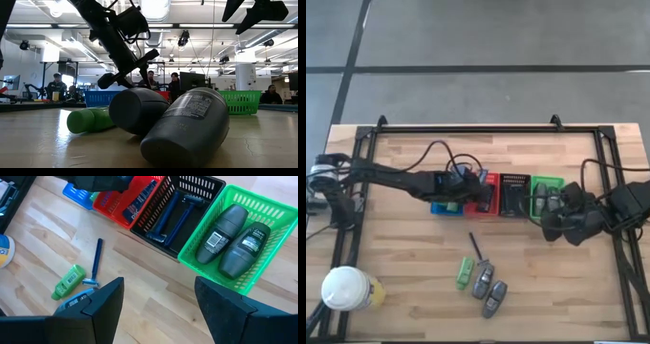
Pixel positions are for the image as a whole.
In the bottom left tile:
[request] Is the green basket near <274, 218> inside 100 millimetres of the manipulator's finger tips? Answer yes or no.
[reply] No
